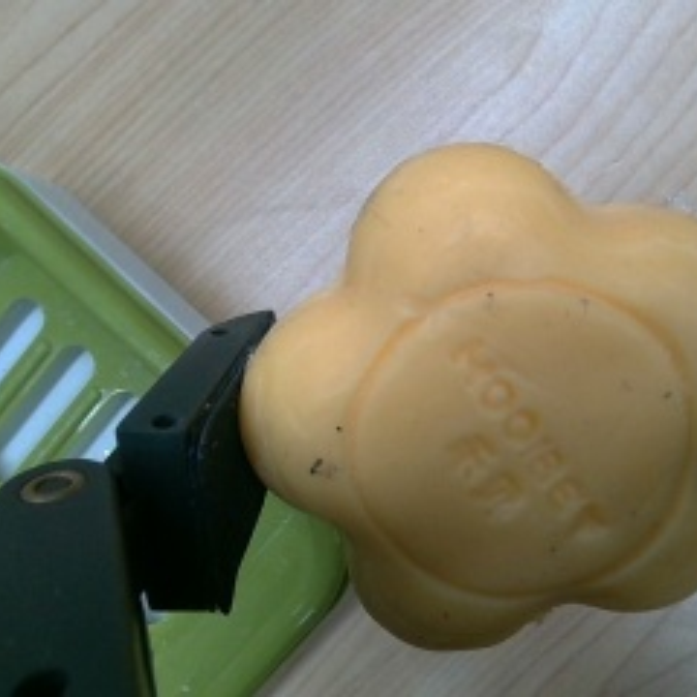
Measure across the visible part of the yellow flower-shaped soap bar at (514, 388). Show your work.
Physical span ≈ 5.0 cm
Endpoints: (420, 642), (582, 207)
Span in pixels = sqrt((582 - 420)^2 + (642 - 207)^2) = 464 px
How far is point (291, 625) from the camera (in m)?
0.126
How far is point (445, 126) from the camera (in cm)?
15.4
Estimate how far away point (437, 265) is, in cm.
6.1
